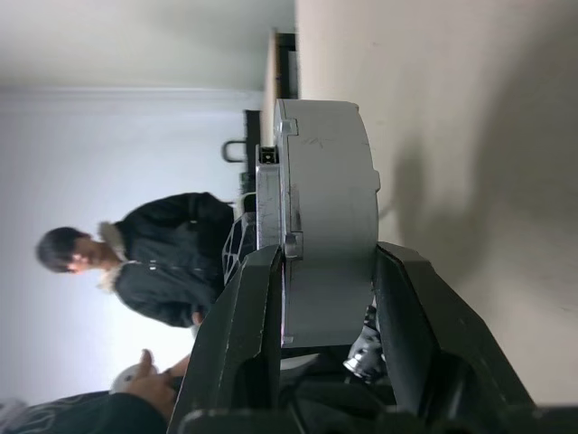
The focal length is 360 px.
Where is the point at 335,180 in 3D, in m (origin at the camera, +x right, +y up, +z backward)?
(0.013, 0.011, -0.096)

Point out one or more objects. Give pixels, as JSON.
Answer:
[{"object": "dark jacket", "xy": [167, 257]}]

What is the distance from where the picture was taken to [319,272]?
0.095m

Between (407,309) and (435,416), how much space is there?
2.0cm

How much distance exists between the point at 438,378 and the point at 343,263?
0.038 meters

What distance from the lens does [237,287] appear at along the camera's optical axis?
0.074 m

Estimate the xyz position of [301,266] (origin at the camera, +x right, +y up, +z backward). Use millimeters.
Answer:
(3, -12, -93)

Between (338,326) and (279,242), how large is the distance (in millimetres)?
32

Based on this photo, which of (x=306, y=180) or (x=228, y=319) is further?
(x=306, y=180)

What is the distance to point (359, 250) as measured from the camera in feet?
0.309

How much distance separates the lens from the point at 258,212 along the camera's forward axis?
109mm

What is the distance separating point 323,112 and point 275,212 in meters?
0.034

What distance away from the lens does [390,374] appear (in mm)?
84

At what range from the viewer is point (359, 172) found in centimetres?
9.8

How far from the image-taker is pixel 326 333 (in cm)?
11.1

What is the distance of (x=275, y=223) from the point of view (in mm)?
107

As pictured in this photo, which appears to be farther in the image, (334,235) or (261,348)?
(334,235)
